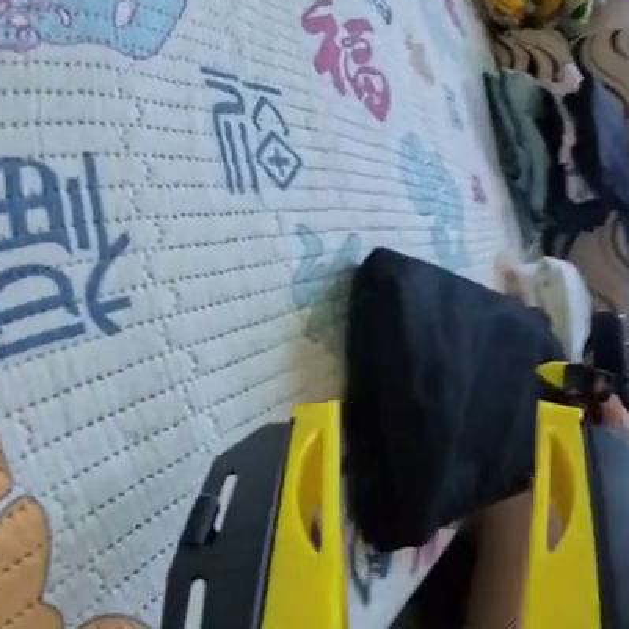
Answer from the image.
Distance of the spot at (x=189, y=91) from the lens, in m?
0.221 metres
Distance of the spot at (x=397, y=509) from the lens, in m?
0.256 metres
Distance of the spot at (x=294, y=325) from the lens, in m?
0.257 metres
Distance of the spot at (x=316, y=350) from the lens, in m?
0.268 metres
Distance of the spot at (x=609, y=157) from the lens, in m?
0.744 metres
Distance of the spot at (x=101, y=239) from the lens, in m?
0.175 metres
